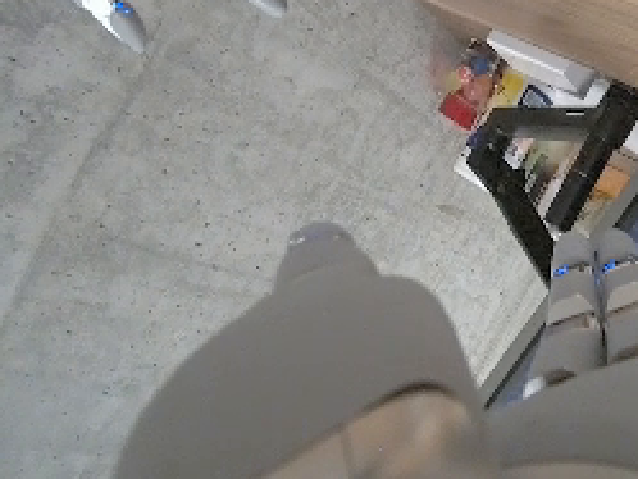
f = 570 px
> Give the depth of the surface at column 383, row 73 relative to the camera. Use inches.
41.6
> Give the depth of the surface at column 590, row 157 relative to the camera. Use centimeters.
57.2
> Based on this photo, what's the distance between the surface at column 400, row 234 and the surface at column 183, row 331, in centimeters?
44.5
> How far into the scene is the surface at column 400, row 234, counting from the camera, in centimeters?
126.1
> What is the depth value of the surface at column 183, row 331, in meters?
1.128
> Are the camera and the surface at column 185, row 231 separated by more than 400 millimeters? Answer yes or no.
yes
